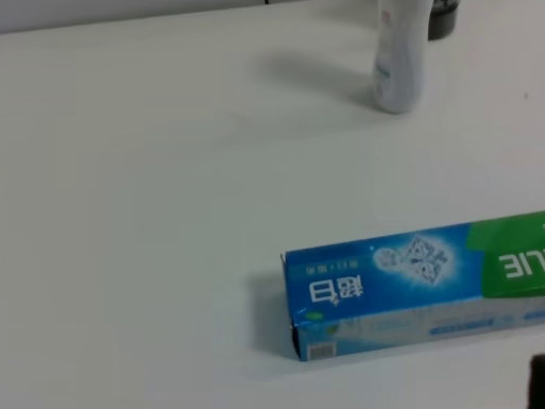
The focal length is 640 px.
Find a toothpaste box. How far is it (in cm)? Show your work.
Location: (450, 292)
Opposite edges: (448, 226), (466, 334)
Size in pixels = sqrt((466 - 448)**2 + (334 - 226)**2) = 109 px
True size ~ 6.6 cm
Depth = focal length * true size / size in pixels = 640 * 6.6 / 109 = 38.8 cm
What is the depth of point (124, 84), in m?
0.591
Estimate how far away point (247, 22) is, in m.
0.645
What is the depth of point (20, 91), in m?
0.592
